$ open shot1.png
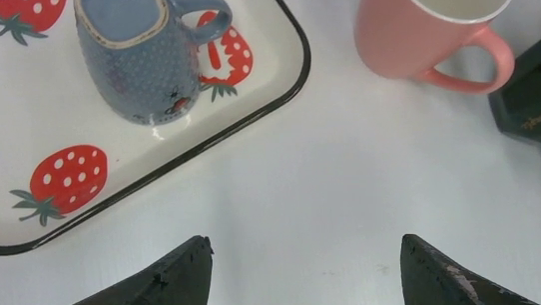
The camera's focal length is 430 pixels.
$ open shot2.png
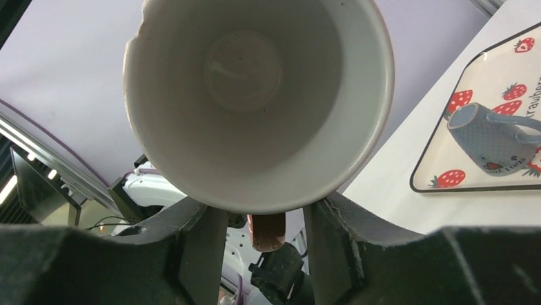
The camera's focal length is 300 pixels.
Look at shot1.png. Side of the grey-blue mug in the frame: left.
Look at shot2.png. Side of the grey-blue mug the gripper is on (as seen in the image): left
